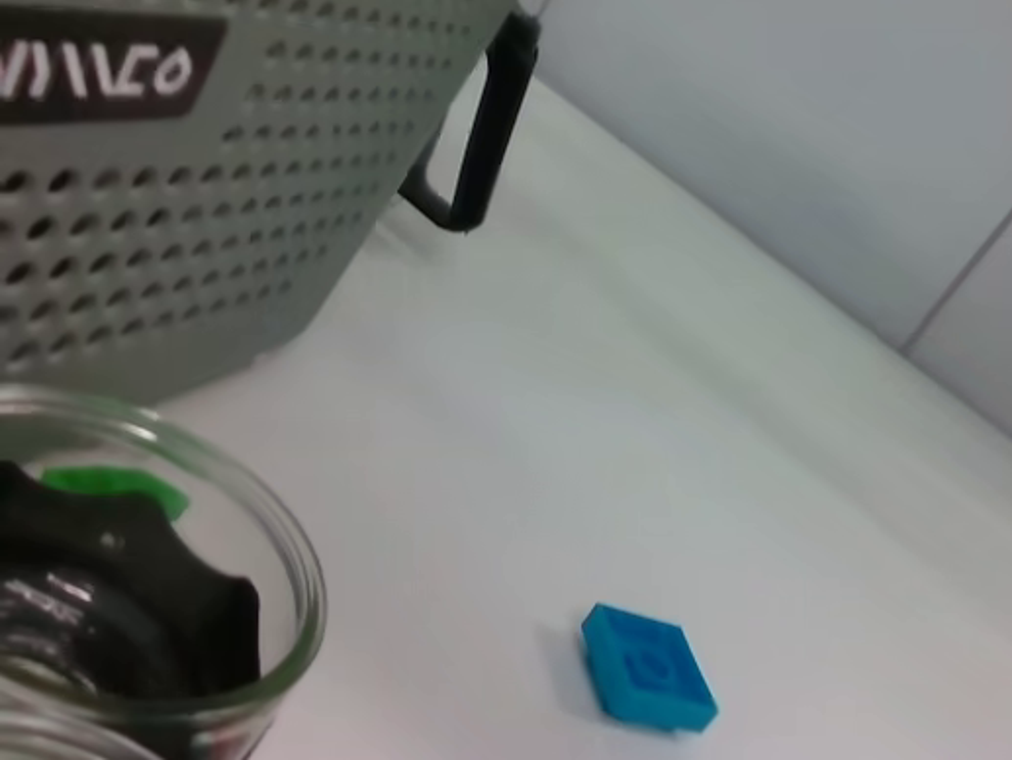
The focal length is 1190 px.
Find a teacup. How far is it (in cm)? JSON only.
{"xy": [118, 606], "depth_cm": 22.8}
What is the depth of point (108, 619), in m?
0.23
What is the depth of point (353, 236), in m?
0.34
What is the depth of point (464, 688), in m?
0.29
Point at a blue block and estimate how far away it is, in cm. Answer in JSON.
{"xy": [646, 668], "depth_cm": 32.5}
